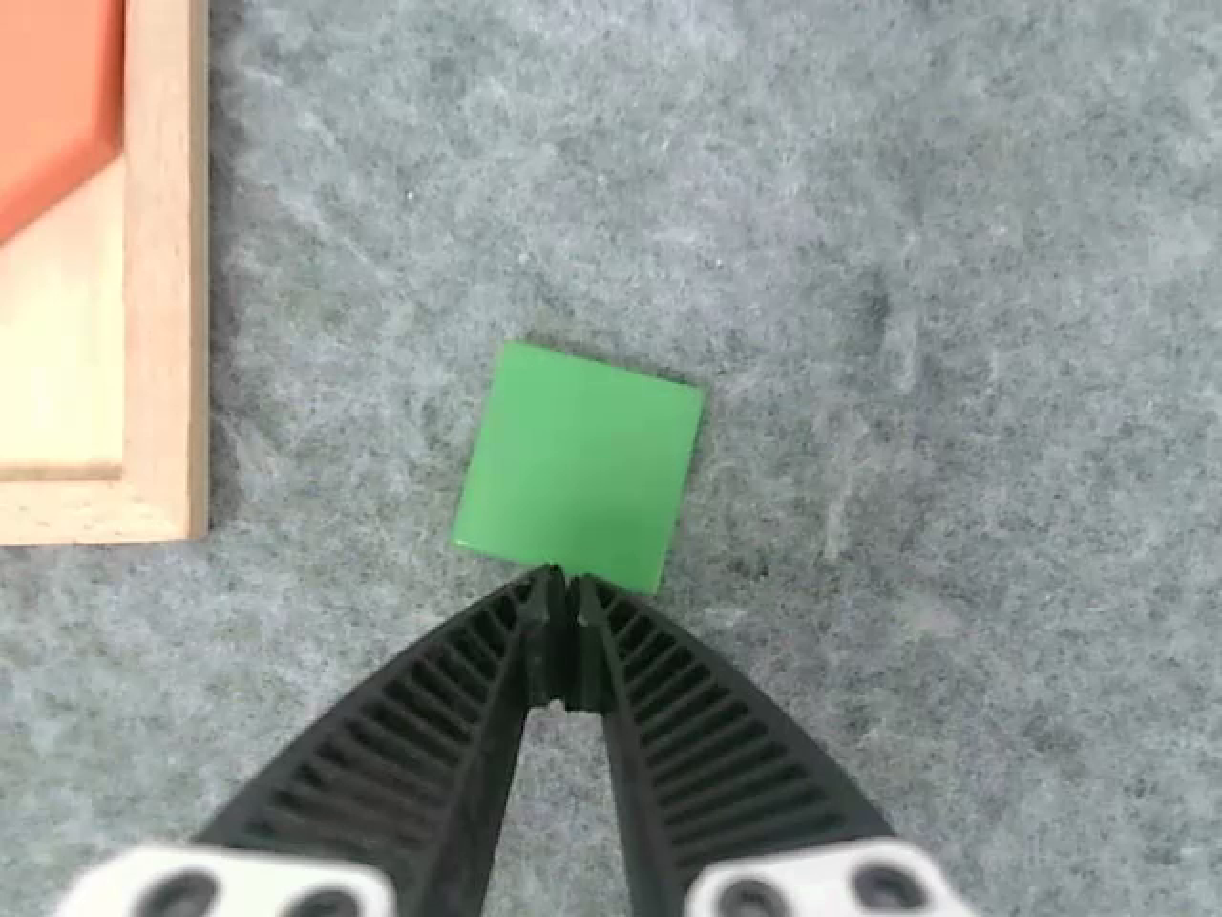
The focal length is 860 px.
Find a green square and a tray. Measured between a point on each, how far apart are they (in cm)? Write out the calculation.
Green square: pixel (583, 465), depth ≈ 14.6 cm
Tray: pixel (165, 287), depth ≈ 13.2 cm
Gap in the image plane ≈ 6.9 cm
Depth gap = 14.6 - 13.2 = 1.4 cm
Straight-line distance = sqrt(gap in the image plane^2 + depth gap^2) = sqrt(6.9^2 + 1.4^2) = 7.0 cm
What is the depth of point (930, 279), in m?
0.160
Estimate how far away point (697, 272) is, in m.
0.154
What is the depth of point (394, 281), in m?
0.146
